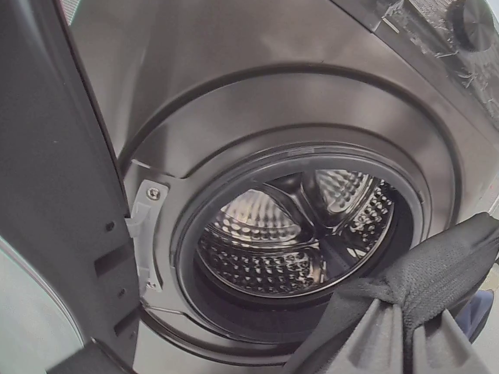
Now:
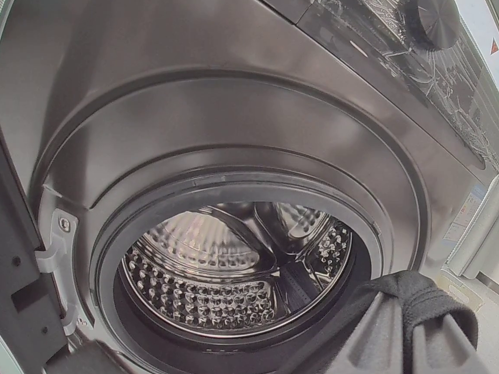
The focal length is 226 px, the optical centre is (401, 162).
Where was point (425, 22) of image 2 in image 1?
[468, 29]
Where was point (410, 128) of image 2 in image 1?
[451, 113]
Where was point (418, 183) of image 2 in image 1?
[455, 160]
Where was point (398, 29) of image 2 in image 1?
[447, 35]
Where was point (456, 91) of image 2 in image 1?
[490, 84]
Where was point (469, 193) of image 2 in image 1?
[496, 172]
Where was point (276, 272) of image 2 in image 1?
[315, 244]
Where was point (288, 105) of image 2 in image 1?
[363, 94]
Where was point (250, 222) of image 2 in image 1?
[294, 197]
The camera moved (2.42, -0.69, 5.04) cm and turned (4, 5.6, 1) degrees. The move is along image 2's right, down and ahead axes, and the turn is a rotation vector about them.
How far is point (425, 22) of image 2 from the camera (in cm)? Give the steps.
In image 1: (468, 29)
Lens distortion: too large to triangulate
Depth by eye ≈ 16.2 cm
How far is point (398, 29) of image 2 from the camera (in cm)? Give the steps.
In image 1: (447, 35)
Lens distortion: too large to triangulate
Depth by eye ≈ 15.9 cm
